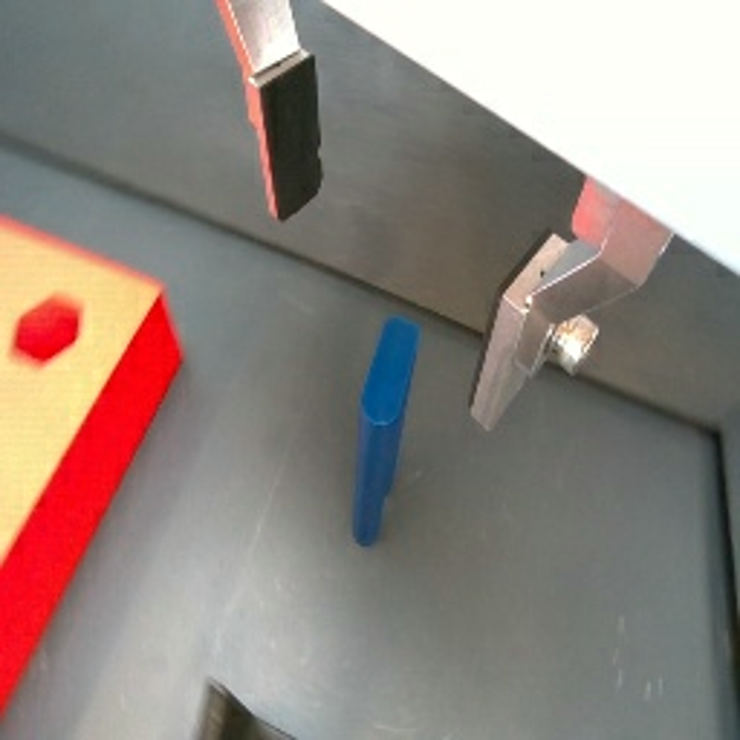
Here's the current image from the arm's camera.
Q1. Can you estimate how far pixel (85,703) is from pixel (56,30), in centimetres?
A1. 36.0

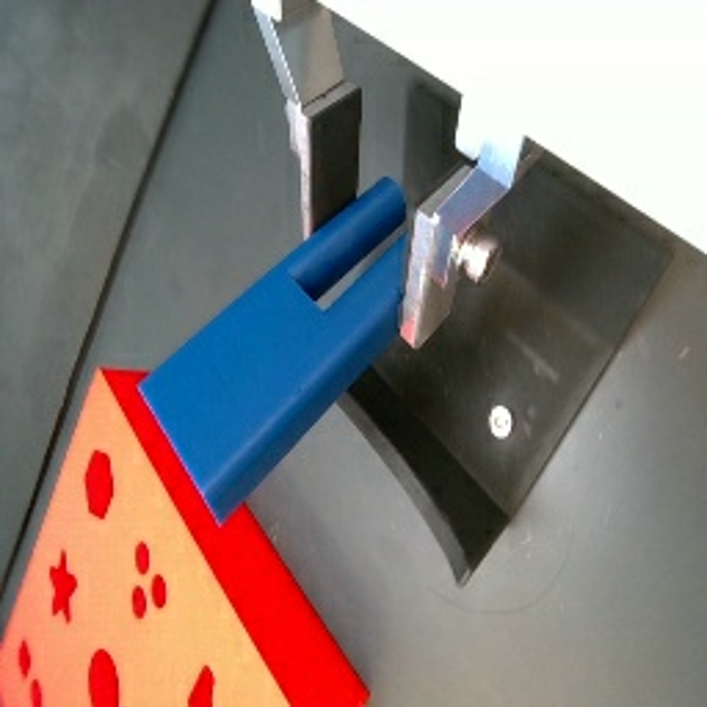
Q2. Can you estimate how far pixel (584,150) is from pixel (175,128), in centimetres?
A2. 34.2

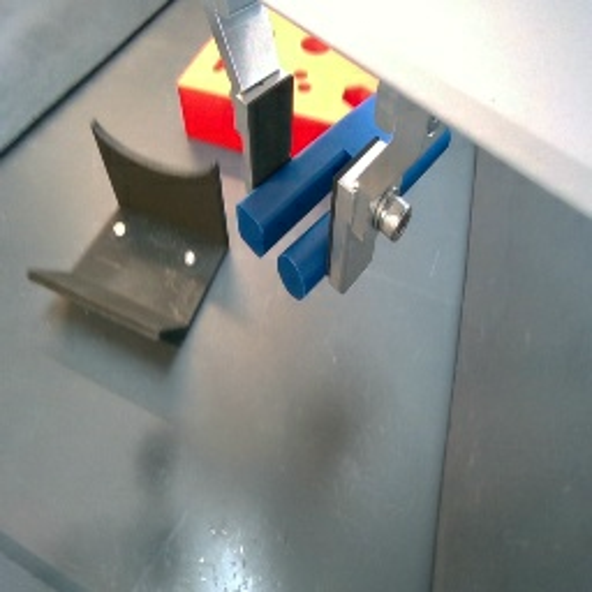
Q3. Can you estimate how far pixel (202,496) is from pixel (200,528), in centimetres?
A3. 1.5

